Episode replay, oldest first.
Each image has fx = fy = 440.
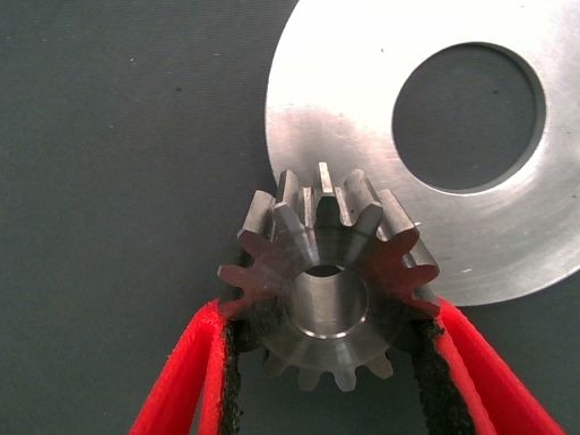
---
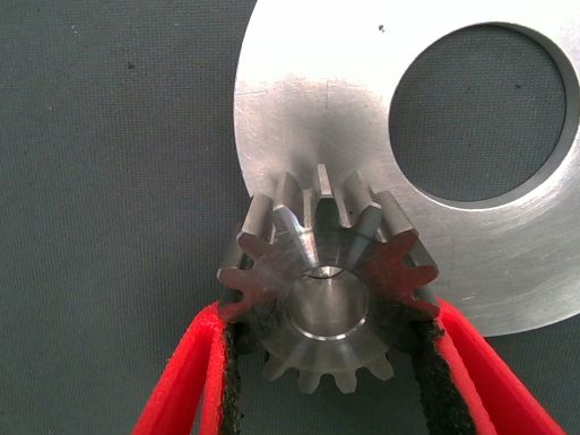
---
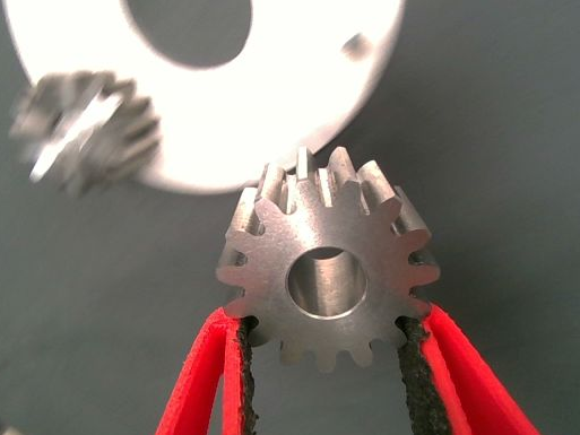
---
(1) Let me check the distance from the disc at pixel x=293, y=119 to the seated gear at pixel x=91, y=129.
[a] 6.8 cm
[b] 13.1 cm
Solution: [a]
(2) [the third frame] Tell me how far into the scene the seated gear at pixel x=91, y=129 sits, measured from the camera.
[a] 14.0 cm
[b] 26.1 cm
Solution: [a]
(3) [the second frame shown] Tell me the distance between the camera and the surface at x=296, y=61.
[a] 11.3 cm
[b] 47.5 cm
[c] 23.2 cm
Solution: [a]
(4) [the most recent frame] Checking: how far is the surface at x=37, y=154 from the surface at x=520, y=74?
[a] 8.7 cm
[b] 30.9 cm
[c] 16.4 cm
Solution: [c]
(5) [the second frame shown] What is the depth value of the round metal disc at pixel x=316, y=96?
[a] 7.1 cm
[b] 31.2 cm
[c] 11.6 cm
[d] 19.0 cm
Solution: [c]
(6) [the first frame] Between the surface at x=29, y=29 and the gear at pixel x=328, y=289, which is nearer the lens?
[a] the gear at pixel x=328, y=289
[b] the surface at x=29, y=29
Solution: [a]
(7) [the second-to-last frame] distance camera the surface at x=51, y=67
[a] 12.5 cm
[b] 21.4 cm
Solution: [a]
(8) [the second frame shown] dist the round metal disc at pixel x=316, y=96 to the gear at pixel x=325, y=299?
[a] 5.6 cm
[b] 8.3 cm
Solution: [a]
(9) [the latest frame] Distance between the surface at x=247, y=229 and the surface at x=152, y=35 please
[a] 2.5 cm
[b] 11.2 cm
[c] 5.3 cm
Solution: [b]
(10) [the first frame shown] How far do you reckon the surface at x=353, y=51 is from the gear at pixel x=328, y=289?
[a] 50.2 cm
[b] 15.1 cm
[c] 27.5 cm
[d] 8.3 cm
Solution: [d]
